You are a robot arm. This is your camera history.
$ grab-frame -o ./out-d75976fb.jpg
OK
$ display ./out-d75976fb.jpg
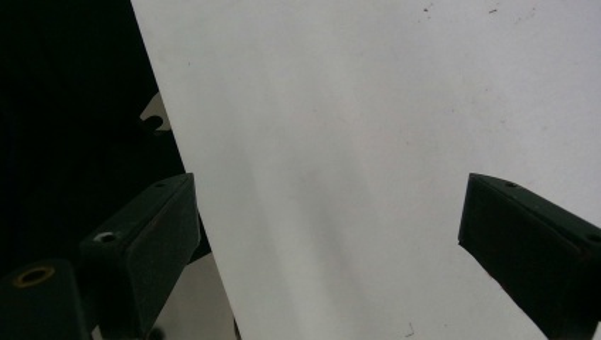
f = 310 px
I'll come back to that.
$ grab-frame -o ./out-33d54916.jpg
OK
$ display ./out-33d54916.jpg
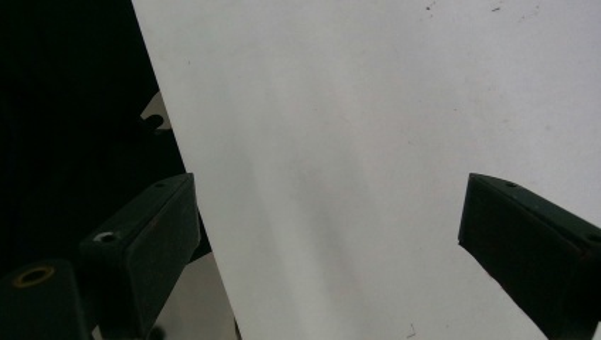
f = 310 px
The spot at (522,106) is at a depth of 19 centimetres.
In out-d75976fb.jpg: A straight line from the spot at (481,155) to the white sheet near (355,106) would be 8 centimetres long.
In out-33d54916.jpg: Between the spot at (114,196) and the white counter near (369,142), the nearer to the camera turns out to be the white counter near (369,142).
